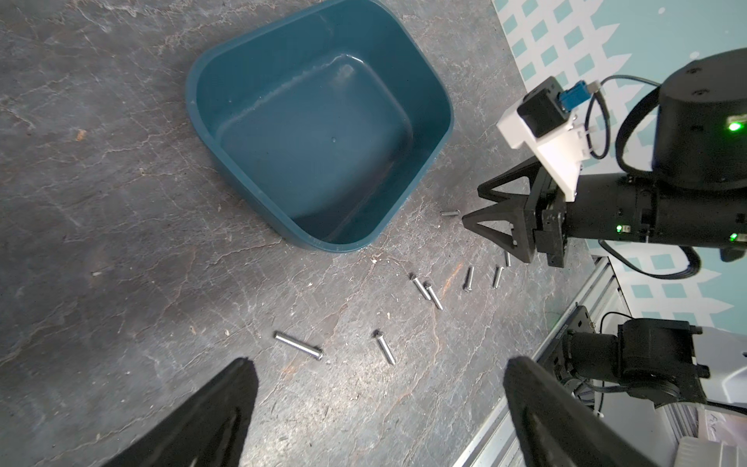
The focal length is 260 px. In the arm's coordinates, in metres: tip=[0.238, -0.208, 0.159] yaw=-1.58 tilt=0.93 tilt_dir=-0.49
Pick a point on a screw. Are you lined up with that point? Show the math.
Screw: at (377, 333)
Where the gripper would land if it went straight down: (286, 345)
Error right in the picture: about 0.088 m
Error up in the picture: about 0.006 m
Picture right, in the arm's axes = (cos(yaw), sin(yaw)) = (cos(-1.58), sin(-1.58)) = (-0.009, -1.000)
Picture up, in the arm's axes = (-sin(yaw), cos(yaw)) = (1.000, -0.009)
Move = error right * picture right + error up * picture up = 0.088 * (-0.009, -1.000) + 0.006 * (1.000, -0.009) = (0.005, -0.088) m
New position = tip + move = (0.238, -0.208) + (0.005, -0.088) = (0.243, -0.296) m
Distance to move = sqrt(0.005^2 + (-0.088)^2) = 0.088 m
Lined up (within 0.02 m)? 0.088 >= 0.02, so no
